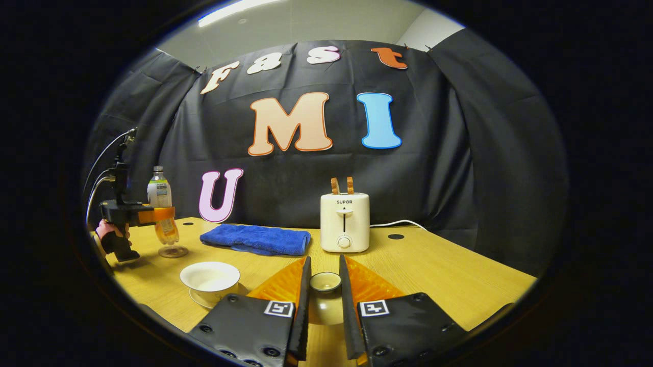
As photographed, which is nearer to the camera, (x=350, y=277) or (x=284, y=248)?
(x=350, y=277)

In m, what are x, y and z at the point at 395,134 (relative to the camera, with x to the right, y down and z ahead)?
(0.277, -0.246, 0.594)

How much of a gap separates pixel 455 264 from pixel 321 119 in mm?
709

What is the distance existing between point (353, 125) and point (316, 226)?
1.653ft

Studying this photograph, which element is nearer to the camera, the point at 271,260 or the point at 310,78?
the point at 271,260

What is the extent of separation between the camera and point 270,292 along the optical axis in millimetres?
76

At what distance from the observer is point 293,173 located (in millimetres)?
671

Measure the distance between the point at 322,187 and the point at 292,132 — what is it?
0.291m

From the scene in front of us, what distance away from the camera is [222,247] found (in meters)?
0.377

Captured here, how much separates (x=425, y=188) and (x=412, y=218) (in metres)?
0.149

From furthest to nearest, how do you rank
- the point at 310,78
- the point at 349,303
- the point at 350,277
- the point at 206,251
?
1. the point at 310,78
2. the point at 206,251
3. the point at 350,277
4. the point at 349,303

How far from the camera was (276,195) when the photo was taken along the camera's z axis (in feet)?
2.285

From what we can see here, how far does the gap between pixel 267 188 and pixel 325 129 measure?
38.8cm

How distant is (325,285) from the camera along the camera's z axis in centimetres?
10.3

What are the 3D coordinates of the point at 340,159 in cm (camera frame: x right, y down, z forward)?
(5.1, -12.7, 64.0)

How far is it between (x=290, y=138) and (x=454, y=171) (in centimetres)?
70.1

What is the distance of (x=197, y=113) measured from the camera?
71.7cm

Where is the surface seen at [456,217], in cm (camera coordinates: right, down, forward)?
(54.4, 14.6, 52.2)

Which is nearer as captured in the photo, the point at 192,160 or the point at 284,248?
the point at 284,248

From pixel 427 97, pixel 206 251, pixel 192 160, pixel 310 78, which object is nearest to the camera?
pixel 206 251

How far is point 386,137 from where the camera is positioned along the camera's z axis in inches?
23.61

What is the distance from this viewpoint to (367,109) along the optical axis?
603 mm

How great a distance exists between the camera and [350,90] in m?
0.608
